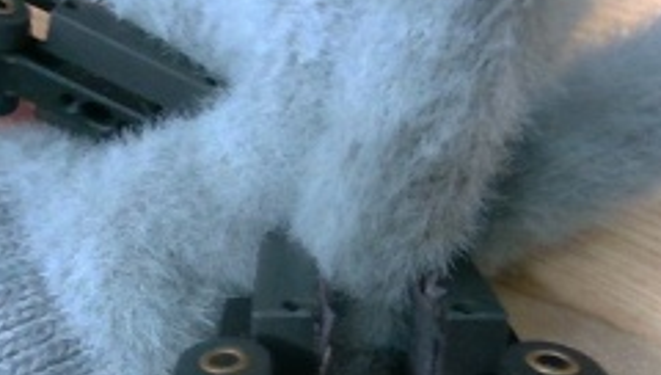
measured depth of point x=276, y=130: 3.7 inches
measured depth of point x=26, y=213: 4.6 inches
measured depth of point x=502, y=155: 3.8 inches
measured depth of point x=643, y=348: 4.1 inches
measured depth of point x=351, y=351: 3.5 inches
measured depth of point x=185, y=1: 4.0 inches
